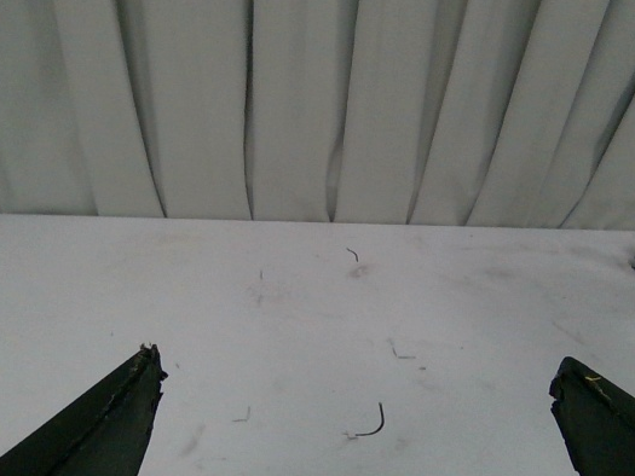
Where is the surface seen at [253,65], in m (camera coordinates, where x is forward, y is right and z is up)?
(0.550, -0.073, 0.195)

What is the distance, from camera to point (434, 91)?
583 mm

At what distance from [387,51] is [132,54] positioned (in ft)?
0.954

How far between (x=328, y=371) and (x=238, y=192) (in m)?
0.306

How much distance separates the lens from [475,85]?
0.577 m

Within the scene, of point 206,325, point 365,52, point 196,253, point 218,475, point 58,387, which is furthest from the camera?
point 196,253

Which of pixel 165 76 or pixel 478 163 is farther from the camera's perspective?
pixel 478 163

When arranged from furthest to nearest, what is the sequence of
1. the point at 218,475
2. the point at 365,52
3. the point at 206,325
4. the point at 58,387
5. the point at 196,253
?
1. the point at 196,253
2. the point at 365,52
3. the point at 206,325
4. the point at 58,387
5. the point at 218,475

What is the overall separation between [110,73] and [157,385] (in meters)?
0.541

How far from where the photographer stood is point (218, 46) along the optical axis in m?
0.538

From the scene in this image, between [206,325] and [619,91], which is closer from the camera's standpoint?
[206,325]

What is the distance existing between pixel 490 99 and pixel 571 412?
22.06 inches

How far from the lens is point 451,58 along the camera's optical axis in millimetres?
562

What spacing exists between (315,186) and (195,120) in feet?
0.579

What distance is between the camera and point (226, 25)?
526mm

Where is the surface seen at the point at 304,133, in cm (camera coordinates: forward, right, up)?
(60.3, -1.7, 12.9)

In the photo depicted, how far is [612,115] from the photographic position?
0.606 metres

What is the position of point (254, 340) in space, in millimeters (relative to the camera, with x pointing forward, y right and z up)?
(478, -63, -102)

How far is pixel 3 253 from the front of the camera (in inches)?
23.31

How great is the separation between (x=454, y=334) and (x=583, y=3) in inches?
14.71

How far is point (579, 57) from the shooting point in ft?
1.785

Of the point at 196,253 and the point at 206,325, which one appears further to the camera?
the point at 196,253

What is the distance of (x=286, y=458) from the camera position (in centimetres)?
36.1
